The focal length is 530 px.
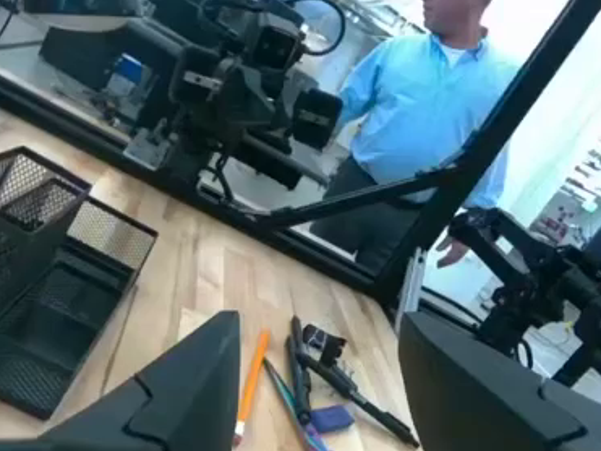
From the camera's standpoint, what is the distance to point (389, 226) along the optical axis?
81.3 cm

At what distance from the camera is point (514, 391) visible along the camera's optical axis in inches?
2.83

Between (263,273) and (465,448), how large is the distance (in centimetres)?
46.1

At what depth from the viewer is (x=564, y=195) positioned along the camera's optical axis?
342.0 cm

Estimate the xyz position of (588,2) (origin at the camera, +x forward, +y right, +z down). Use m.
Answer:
(0.692, 0.367, -0.284)

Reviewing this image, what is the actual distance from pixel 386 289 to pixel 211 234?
28.7 centimetres

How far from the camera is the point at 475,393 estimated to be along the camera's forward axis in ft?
0.253

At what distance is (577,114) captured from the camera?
130.05 inches

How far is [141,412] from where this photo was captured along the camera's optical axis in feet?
0.203

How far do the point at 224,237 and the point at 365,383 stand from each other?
211mm

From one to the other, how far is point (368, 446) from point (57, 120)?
0.454 metres

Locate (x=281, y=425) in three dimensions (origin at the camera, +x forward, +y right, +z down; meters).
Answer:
(0.343, -0.013, 0.133)

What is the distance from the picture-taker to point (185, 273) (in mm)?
451

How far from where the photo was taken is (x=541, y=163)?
3391 millimetres

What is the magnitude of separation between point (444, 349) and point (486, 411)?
0.015 m

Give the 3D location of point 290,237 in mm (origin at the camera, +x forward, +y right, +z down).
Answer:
(675, -14, 16)

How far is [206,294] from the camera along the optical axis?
439 mm
